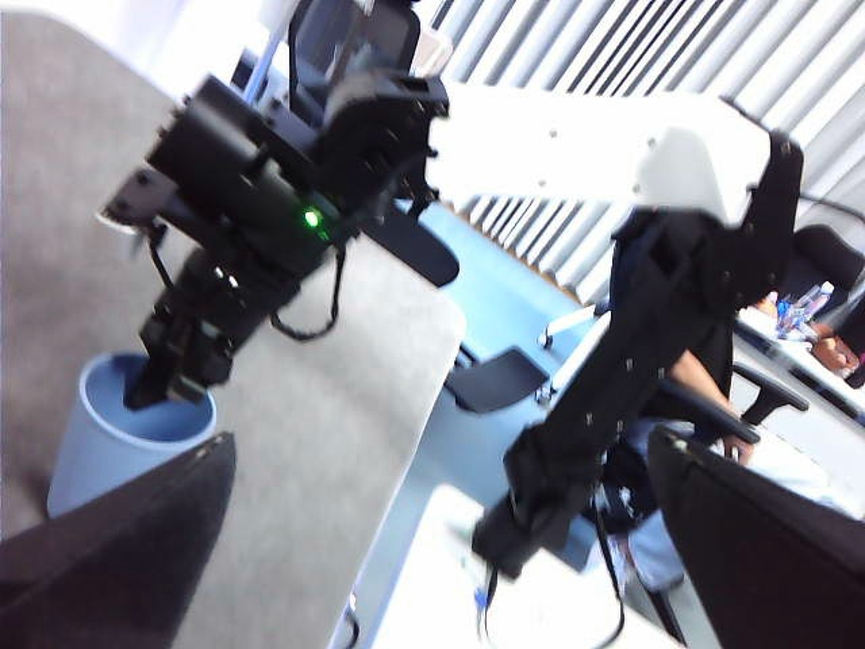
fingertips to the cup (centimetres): 30.2
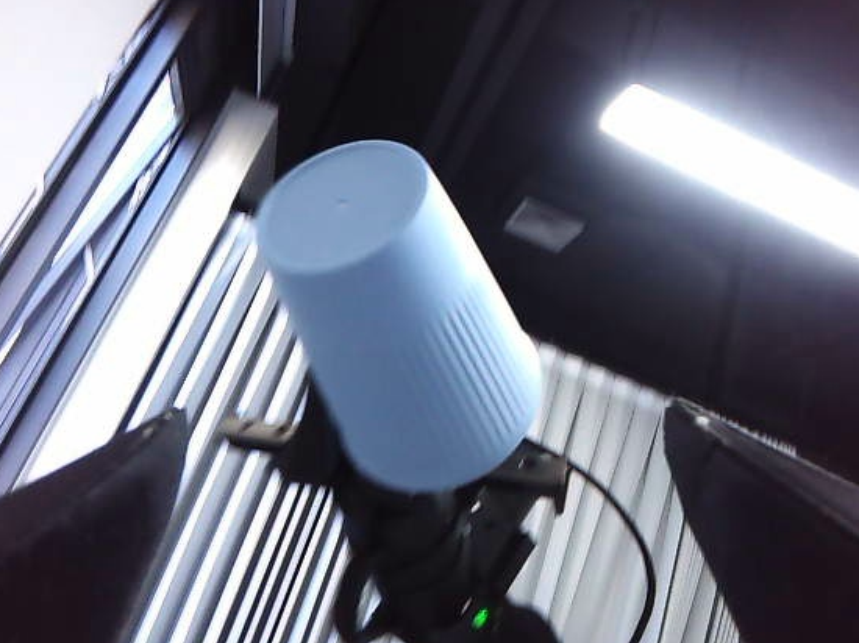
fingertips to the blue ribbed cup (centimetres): 9.9
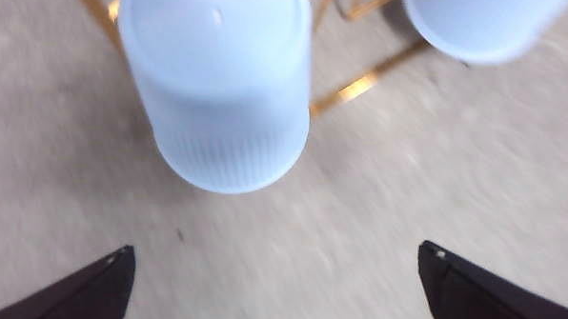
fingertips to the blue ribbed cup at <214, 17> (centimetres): 7.6
